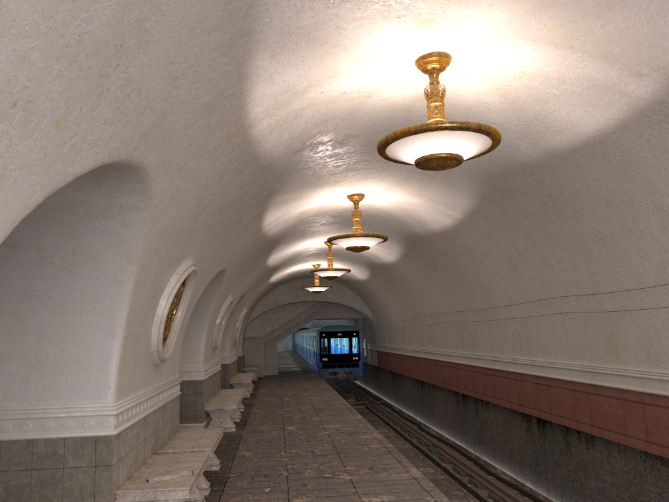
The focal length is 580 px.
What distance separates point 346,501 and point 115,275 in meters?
3.38

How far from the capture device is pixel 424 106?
231 inches

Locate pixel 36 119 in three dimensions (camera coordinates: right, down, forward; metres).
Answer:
(-1.22, -0.54, 2.37)

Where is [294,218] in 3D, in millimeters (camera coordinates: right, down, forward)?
(-715, -576, 10311)

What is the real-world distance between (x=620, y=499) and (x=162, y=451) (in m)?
5.71

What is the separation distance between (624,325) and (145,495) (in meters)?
5.60

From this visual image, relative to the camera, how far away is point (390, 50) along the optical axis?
4.61 meters

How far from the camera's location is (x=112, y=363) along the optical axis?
490cm

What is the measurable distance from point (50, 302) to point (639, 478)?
6813 millimetres

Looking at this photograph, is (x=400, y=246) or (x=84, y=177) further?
(x=400, y=246)

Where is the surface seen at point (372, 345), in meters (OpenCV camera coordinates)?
(1.66, 4.17, 25.59)

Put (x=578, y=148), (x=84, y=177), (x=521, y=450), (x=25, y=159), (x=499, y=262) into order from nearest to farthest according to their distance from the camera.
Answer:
(x=25, y=159) → (x=84, y=177) → (x=578, y=148) → (x=499, y=262) → (x=521, y=450)

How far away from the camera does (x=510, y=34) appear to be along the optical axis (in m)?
4.44

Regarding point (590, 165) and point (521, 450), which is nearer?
point (590, 165)

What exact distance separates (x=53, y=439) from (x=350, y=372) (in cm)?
2440

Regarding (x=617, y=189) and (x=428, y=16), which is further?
(x=617, y=189)

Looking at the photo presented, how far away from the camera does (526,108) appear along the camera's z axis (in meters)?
5.54

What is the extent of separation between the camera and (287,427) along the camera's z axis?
1103 cm

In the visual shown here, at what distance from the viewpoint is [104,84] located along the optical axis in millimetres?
2695

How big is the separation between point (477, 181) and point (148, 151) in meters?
5.11

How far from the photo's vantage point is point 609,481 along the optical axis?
7.62m

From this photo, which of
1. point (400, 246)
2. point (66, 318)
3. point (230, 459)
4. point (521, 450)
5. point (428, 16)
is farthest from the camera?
point (400, 246)

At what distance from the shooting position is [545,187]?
6830 mm
